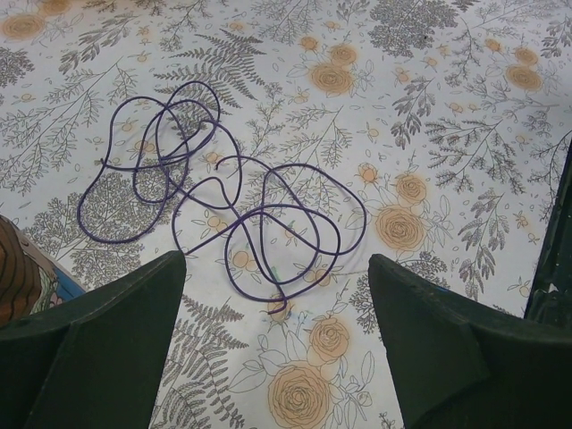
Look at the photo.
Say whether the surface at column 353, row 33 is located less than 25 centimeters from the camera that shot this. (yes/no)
No
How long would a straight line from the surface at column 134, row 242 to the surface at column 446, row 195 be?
Somewhere around 25.6 centimeters.
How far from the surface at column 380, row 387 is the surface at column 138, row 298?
Close to 18.3 centimeters.
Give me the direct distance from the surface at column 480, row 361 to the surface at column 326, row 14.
I get 42.8 centimeters.
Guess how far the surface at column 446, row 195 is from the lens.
About 29.9 centimeters from the camera.
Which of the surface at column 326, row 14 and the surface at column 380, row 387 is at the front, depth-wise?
The surface at column 380, row 387 is the nearer one.
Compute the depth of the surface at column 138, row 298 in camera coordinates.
I'd estimate 10.2 centimeters.
